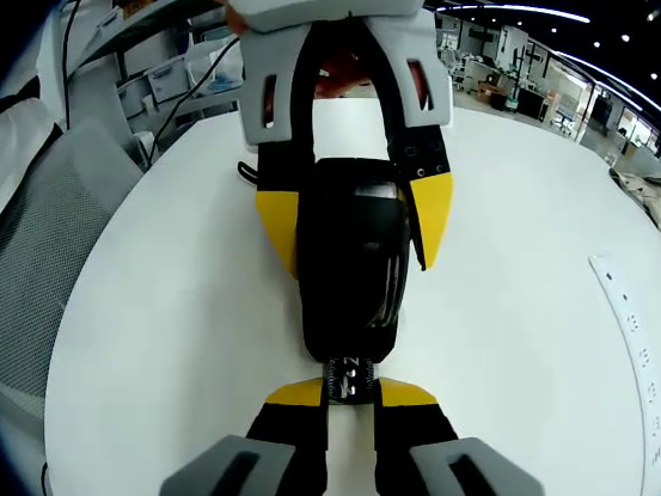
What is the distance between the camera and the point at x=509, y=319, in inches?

about 5.4in

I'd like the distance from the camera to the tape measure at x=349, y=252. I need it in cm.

about 9.0cm

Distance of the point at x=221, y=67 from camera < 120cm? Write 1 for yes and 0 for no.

1

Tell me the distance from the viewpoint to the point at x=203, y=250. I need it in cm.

about 19.4cm

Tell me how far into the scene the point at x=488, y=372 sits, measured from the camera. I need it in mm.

about 115mm

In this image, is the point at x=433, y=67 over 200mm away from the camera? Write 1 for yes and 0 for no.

0

